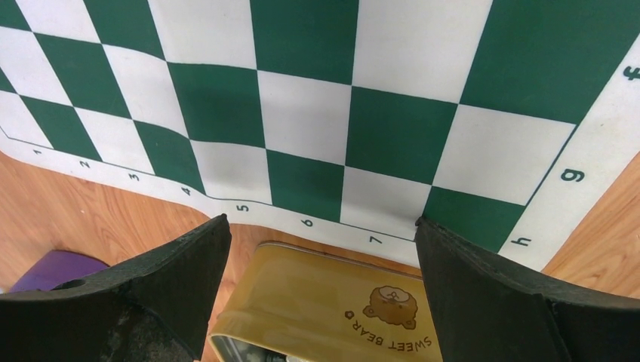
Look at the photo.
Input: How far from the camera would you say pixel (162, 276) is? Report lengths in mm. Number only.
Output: 86
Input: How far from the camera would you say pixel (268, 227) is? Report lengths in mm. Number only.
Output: 187
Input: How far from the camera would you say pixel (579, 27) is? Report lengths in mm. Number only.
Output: 86
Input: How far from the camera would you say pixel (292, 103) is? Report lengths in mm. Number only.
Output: 128
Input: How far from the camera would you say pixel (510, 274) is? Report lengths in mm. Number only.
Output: 84
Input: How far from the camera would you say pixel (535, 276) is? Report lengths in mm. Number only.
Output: 83
